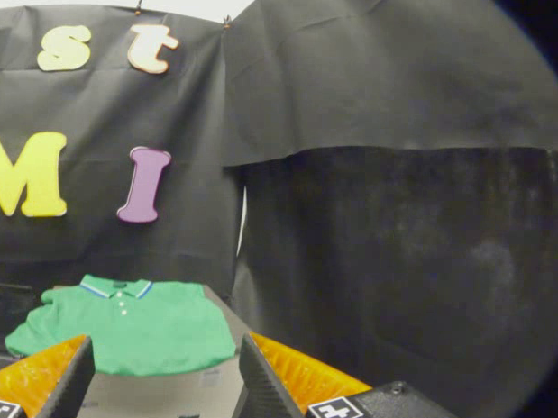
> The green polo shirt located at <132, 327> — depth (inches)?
I'd estimate 15.3 inches.
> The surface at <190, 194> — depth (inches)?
I'd estimate 36.8 inches.
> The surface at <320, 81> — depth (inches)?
I'd estimate 22.9 inches.
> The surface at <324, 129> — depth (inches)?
I'd estimate 23.0 inches.
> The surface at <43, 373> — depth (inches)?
I'd estimate 2.7 inches.
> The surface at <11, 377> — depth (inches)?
I'd estimate 2.2 inches.
